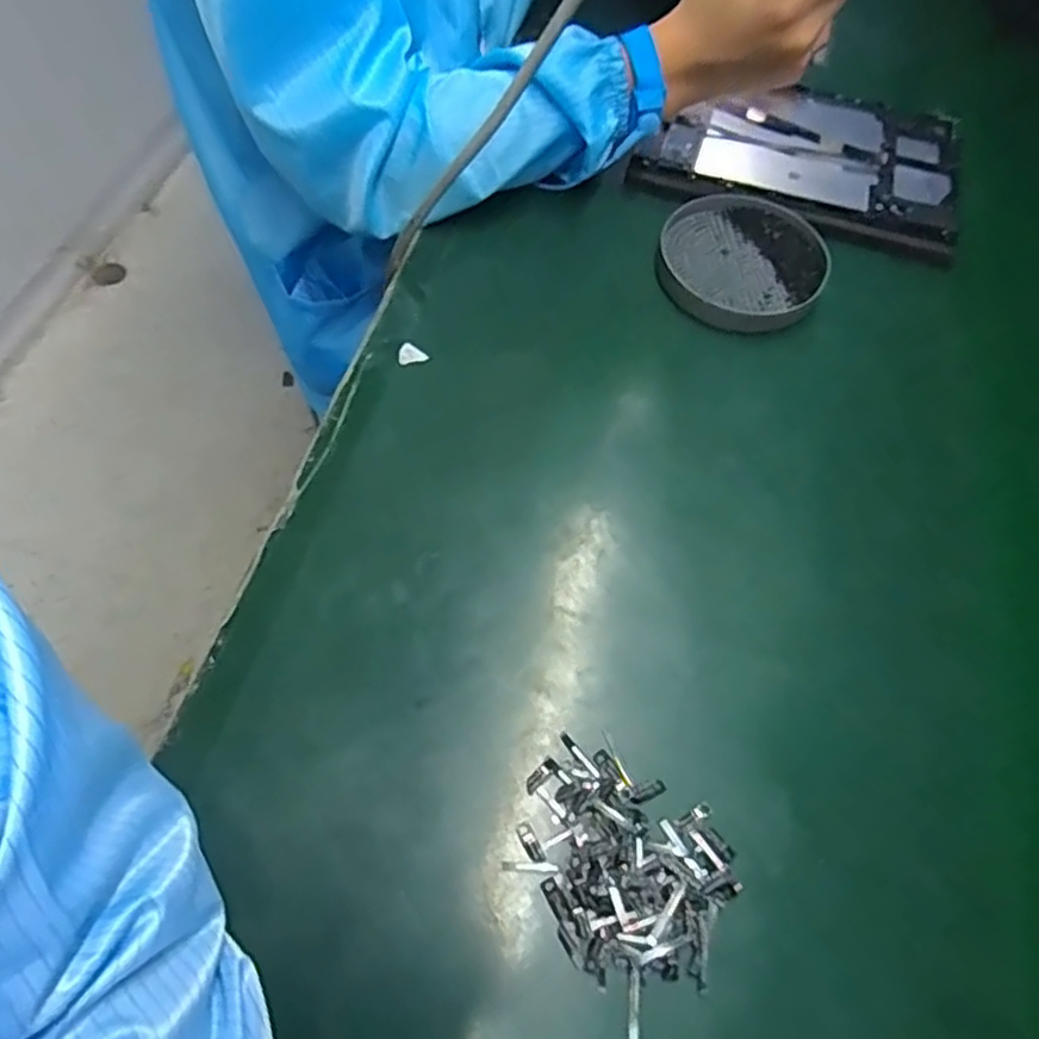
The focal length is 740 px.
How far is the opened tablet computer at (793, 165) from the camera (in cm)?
57.6
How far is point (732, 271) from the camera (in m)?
0.508
